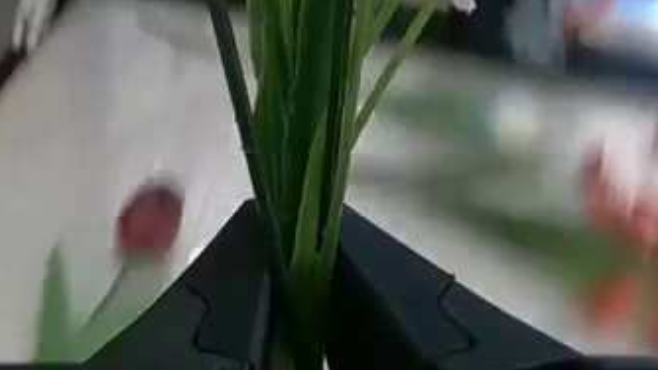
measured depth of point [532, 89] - 59.2 centimeters
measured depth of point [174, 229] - 38.6 centimeters
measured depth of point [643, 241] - 47.8 centimeters
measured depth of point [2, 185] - 37.7 centimeters
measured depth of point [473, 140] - 51.9 centimeters
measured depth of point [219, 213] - 40.4 centimeters
